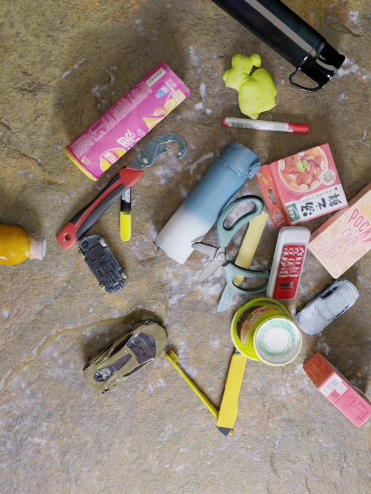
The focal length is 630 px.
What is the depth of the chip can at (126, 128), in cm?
100.4
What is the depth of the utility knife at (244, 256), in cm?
108.2
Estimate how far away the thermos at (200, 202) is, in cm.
103.8
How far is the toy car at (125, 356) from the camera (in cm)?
107.4
